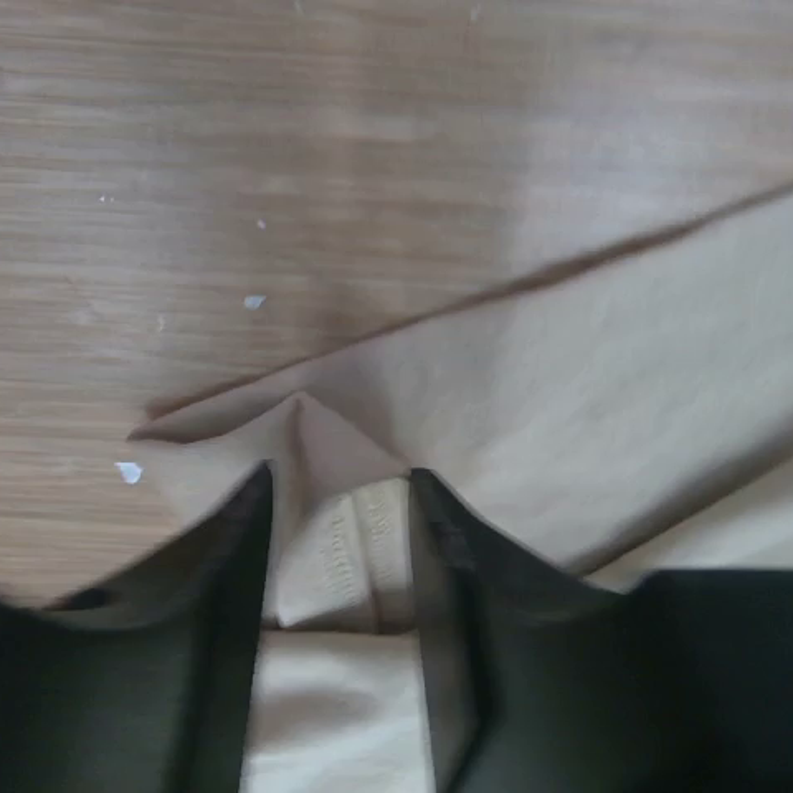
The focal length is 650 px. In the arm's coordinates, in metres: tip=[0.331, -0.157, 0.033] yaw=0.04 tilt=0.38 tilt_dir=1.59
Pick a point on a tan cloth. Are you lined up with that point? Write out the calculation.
Tan cloth: at (701, 370)
Where the gripper would land: (345, 479)
Error right in the image ≈ 0.088 m
Error up in the image ≈ 0.020 m
Image right, in the arm's axes = (cos(yaw), sin(yaw)) = (cos(0.04), sin(0.04)) = (0.999, 0.040)
Image up, in the arm's axes = (-sin(yaw), cos(yaw)) = (-0.040, 0.999)
Move = error right · image right + error up · image up = 0.088 · (0.999, 0.040) + 0.020 · (-0.040, 0.999) = (0.087, 0.024) m
Goal = tip + move = (0.331, -0.157) + (0.087, 0.024) = (0.418, -0.133) m
Distance to move = √(0.087² + 0.024²) = 0.090 m
Lined up (within 0.02 m)? 0.090 ≥ 0.02, so no
